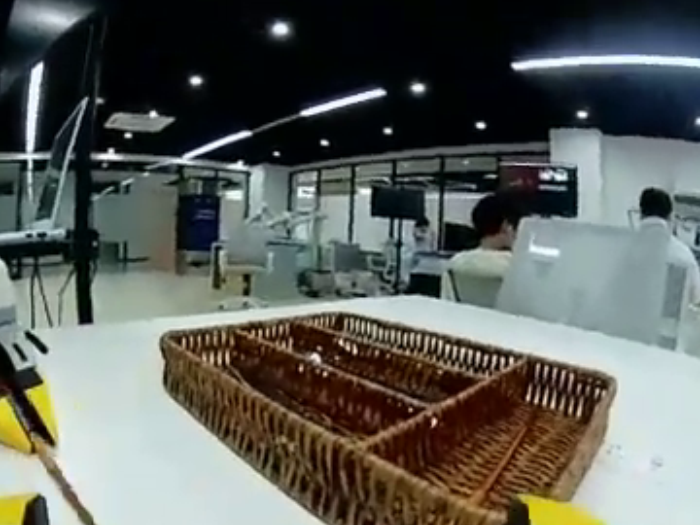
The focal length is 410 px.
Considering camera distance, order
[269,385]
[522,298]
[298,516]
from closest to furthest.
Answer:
[298,516] → [269,385] → [522,298]

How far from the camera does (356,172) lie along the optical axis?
515.3 centimetres

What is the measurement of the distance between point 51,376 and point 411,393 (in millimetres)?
338

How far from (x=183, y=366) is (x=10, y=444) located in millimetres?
156

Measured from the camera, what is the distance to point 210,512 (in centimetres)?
18.9

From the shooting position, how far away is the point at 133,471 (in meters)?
0.201

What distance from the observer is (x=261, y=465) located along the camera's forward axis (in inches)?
9.41

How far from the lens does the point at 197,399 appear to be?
29.1cm

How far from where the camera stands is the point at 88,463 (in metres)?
0.192

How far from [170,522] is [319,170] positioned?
5240 mm

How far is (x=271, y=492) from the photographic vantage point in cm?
22.3

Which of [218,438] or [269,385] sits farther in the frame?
[269,385]

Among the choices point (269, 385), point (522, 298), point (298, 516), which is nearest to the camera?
point (298, 516)

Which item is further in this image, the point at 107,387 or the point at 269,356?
the point at 269,356

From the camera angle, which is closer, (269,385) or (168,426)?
(168,426)

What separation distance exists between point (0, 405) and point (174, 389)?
153 millimetres

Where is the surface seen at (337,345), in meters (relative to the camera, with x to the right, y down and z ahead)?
(-0.013, 0.089, 0.439)

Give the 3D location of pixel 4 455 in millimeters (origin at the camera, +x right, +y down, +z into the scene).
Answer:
(-208, 115, 163)

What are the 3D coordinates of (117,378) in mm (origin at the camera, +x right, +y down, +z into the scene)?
(-209, 103, 318)

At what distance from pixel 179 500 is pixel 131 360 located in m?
0.220

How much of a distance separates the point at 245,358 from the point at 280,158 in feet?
16.672

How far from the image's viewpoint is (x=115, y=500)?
0.171 metres

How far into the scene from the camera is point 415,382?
382mm
